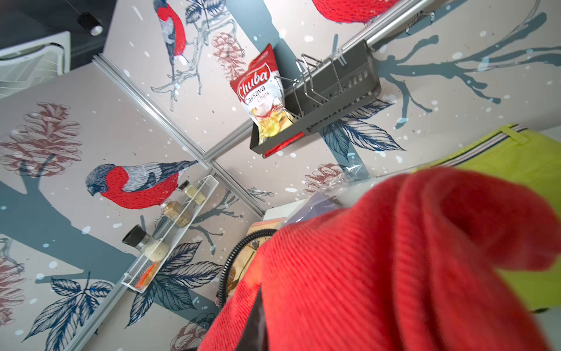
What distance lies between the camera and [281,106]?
0.55m

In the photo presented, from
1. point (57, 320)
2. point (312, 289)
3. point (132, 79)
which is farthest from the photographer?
point (132, 79)

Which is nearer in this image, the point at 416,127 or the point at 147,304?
the point at 416,127

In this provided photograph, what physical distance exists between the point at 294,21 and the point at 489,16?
43.5 cm

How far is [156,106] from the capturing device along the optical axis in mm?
861

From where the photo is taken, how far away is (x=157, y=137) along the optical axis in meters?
0.86

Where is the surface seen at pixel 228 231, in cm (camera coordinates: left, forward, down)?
(26.3, 98.2, 27.1)

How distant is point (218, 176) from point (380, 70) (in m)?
0.81

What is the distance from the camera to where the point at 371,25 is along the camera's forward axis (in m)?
0.45

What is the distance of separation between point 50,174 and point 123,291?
1.325 feet

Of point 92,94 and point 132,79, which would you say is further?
point 132,79

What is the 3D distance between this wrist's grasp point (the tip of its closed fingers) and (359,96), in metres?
0.44

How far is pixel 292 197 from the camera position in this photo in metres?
1.01

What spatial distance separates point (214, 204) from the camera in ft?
3.17

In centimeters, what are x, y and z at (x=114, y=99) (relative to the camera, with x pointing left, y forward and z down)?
(66.3, 77.9, -27.2)

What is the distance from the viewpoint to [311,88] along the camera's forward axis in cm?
54.8

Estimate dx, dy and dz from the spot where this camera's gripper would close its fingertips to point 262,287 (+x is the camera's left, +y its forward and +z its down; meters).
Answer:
(0.008, -0.023, -0.011)

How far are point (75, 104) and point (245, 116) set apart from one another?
23.14 inches

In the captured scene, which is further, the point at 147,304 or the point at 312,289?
the point at 147,304

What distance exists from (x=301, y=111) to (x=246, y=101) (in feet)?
0.56

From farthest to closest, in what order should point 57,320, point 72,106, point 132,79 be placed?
point 132,79, point 72,106, point 57,320

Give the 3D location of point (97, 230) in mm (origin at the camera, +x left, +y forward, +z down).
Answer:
(606, 646, 174)

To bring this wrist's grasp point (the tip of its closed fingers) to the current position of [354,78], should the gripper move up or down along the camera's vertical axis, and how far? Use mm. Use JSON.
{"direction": "up", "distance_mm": 276}

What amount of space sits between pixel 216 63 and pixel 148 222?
1.984 feet

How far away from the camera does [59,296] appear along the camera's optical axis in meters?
0.56

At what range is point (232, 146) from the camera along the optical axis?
2.973 ft

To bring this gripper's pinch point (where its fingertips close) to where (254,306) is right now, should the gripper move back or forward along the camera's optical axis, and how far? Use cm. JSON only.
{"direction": "back", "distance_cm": 2.2}
